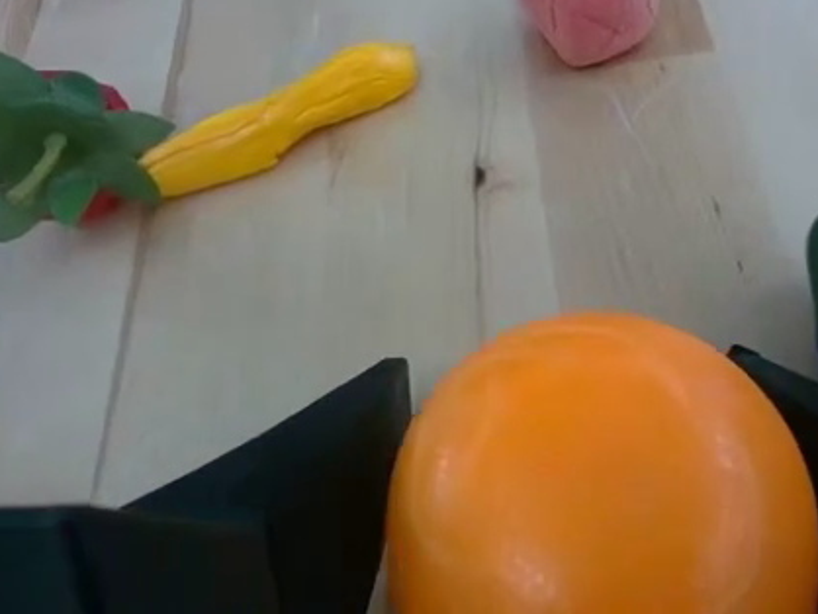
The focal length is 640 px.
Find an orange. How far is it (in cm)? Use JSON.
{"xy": [603, 497], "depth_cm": 6.7}
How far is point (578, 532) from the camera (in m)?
0.066
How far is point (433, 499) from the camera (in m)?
0.069
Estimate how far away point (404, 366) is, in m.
0.104
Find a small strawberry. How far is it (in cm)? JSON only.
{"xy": [47, 149], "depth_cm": 12.0}
